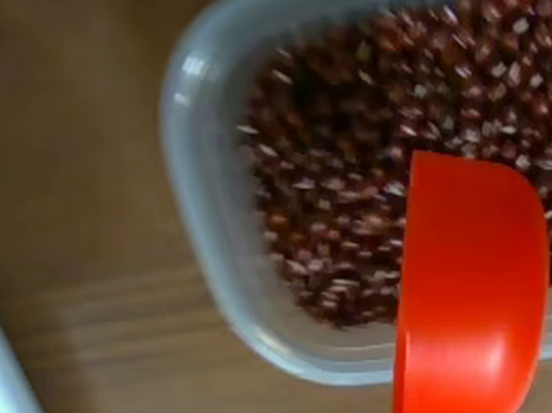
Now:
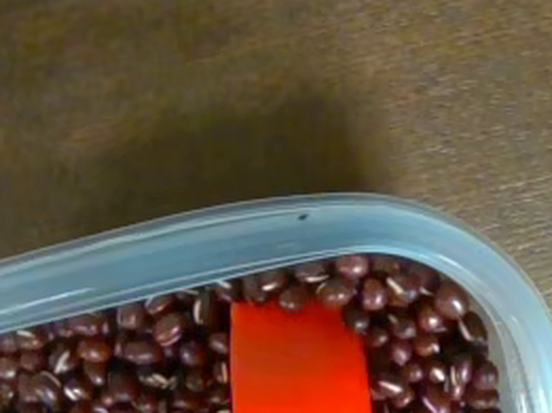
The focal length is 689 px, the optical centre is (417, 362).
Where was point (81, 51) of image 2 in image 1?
out of view
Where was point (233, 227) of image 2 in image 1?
out of view
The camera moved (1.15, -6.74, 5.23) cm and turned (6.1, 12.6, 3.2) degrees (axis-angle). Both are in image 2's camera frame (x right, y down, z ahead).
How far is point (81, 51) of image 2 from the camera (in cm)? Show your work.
Match in image 1: out of view, so can't triangulate
Depth by eye ≈ 17.8 cm
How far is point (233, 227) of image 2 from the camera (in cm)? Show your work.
Match in image 1: out of view, so can't triangulate
Depth by eye ≈ 12.1 cm
